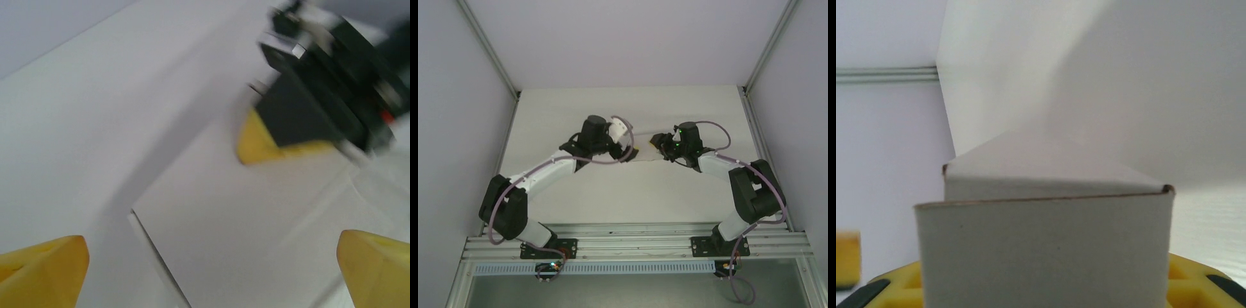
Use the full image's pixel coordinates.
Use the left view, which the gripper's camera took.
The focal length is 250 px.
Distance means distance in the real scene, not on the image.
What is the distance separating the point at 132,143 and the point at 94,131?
0.06 metres

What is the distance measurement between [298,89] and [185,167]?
11.3 centimetres

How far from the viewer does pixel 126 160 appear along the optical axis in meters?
0.32

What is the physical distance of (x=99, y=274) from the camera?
245mm

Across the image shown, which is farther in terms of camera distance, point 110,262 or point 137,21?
point 137,21

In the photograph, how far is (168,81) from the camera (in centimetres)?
39.5

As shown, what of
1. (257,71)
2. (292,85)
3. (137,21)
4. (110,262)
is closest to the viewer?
(292,85)

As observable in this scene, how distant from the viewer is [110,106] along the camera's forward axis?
14.22 inches

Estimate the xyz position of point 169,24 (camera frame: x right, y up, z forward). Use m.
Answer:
(-0.064, 0.246, 0.477)

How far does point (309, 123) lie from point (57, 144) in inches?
12.01

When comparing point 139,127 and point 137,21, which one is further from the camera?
point 137,21

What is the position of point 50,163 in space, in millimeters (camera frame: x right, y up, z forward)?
(-188, -12, 307)

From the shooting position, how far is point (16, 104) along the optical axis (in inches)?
14.02

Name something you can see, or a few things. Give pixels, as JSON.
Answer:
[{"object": "paper box", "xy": [256, 225]}]

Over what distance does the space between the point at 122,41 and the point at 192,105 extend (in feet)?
0.63

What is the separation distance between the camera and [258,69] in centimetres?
42.0

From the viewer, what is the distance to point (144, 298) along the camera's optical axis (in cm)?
23.6

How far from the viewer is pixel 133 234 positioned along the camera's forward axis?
0.877ft
